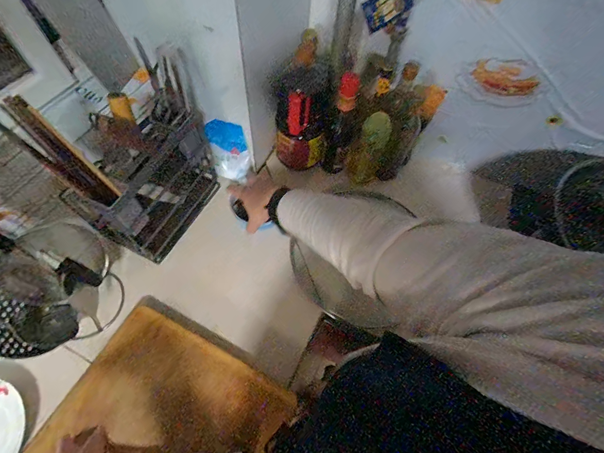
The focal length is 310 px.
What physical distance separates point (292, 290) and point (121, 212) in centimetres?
35.3

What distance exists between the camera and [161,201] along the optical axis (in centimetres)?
58.5

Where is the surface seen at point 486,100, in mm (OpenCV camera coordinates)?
(412, -280, 679)

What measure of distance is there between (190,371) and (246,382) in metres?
0.102

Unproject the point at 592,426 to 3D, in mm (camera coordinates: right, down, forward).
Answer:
(218, 150, 228)

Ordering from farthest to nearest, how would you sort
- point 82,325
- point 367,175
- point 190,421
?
point 367,175 > point 82,325 > point 190,421

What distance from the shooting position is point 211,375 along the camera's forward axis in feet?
1.771

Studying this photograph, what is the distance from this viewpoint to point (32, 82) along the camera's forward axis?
0.500 m

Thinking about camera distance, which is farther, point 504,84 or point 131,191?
point 504,84

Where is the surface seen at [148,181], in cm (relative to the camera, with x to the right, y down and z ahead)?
(-26.6, -7.7, 52.8)

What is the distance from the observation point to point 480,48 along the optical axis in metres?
0.622

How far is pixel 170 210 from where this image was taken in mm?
625

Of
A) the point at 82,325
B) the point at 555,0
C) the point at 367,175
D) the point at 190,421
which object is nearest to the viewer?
the point at 555,0

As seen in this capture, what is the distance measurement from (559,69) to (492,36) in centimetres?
13.2

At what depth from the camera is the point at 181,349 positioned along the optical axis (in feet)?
1.826

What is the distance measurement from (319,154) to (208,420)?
1.890 ft

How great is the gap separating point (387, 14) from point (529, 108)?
1.227 ft

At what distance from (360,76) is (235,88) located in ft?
0.863

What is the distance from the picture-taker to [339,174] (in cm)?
75.8

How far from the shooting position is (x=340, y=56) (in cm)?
62.2

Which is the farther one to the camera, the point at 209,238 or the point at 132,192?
the point at 209,238

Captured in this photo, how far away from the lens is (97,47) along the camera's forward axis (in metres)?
0.536

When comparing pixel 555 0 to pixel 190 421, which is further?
pixel 190 421
